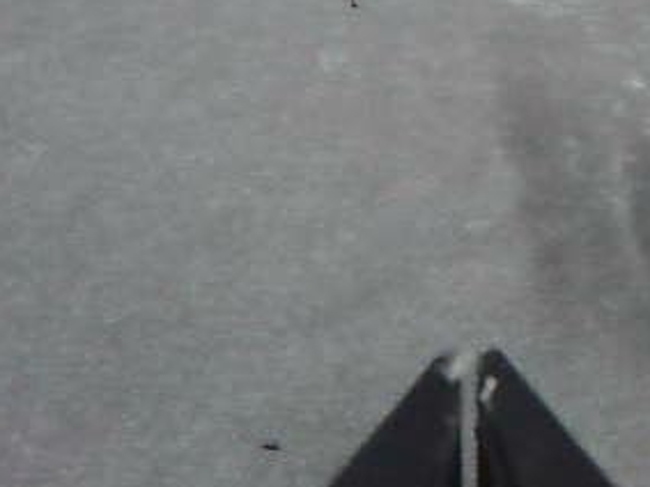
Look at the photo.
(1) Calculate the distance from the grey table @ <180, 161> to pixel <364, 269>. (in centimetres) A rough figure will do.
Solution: Around 8 cm, point to point.
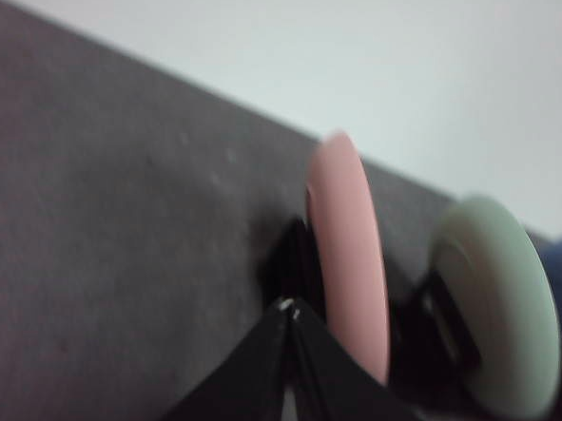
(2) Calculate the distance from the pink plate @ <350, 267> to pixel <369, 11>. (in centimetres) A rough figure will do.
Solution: Around 55 cm, point to point.
